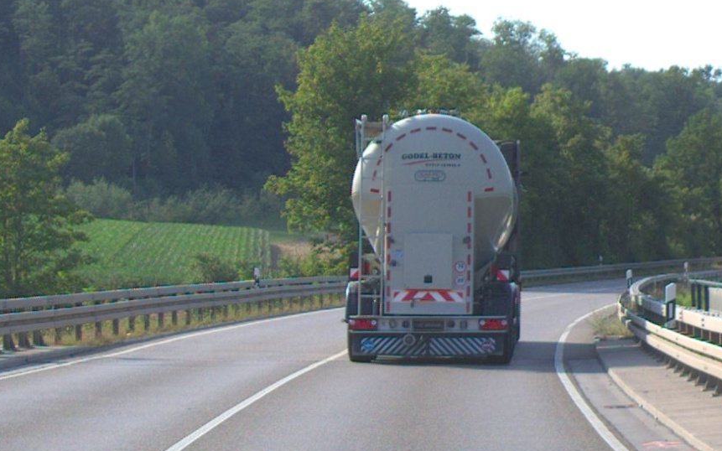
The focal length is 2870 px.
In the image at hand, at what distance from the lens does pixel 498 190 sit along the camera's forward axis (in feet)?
140

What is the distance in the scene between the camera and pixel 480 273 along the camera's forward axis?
42.4 m

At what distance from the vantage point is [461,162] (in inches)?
1691

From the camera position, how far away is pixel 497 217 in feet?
140

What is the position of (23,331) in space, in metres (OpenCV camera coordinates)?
(-5.07, 1.58, 43.11)

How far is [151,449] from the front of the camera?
23.4 metres

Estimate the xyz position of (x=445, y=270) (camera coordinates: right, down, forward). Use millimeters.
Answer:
(1251, 657, 42649)

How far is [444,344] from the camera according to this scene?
140 feet

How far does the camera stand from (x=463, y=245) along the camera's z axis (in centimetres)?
4267

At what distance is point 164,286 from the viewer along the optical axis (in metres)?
59.0

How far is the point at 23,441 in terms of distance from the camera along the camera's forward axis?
24.6 meters
